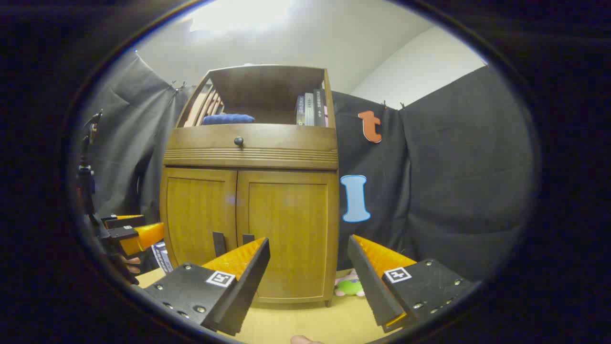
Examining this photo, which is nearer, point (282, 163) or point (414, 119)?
point (282, 163)

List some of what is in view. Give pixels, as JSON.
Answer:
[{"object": "floor", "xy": [305, 319]}]

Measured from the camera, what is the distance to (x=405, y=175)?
3.005 feet

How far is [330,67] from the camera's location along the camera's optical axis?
1485 mm

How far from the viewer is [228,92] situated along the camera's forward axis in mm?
644

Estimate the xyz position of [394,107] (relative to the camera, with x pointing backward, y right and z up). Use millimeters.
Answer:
(-1160, 853, 753)

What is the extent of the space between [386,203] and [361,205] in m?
0.19

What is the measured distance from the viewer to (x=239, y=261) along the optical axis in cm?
9.6

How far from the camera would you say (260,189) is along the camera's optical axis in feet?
1.25

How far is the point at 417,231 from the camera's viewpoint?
760mm

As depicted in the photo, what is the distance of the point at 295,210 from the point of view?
384mm

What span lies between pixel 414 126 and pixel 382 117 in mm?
276

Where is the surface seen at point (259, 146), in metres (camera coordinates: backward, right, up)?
(-0.396, -0.128, 0.091)

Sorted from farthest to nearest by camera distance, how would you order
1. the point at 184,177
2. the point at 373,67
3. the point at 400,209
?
the point at 373,67 → the point at 400,209 → the point at 184,177

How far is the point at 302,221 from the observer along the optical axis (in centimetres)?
38.1

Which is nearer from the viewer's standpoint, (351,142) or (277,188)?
(277,188)

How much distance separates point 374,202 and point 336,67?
1880mm

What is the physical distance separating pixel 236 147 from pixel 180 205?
0.847 ft
